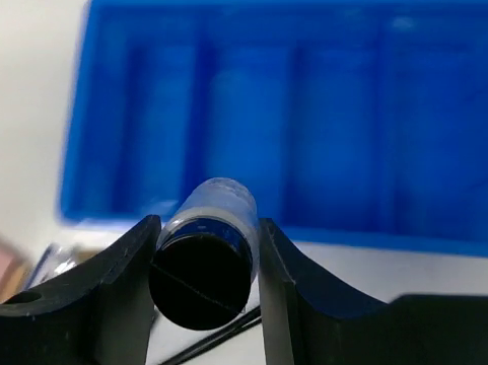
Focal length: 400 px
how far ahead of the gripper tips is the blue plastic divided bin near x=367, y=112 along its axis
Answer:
204mm or so.
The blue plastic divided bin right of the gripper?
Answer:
yes
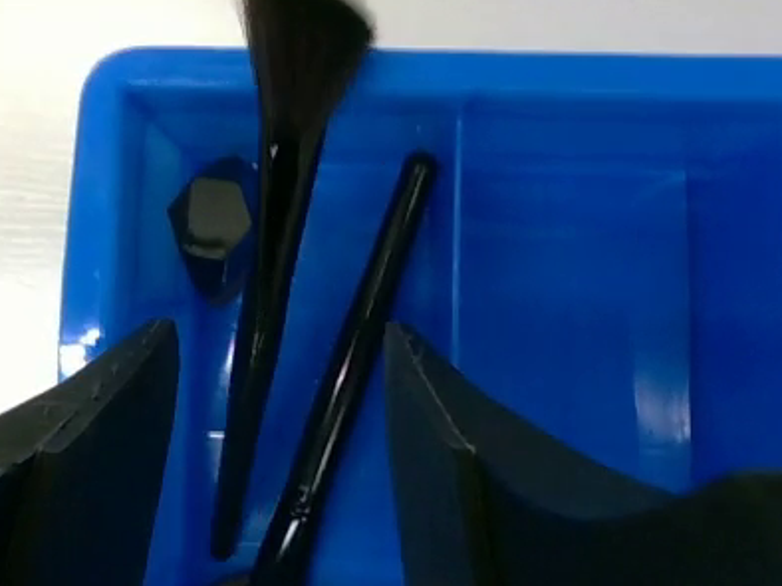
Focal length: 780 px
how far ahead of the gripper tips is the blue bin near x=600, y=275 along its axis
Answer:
70mm or so.
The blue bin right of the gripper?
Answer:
yes
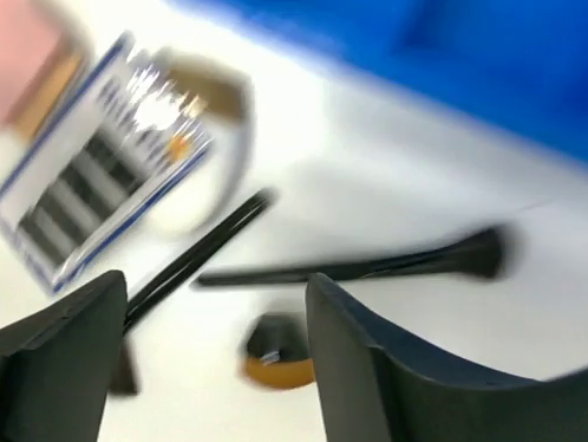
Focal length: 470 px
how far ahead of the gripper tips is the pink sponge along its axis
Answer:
166mm or so.
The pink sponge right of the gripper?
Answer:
no
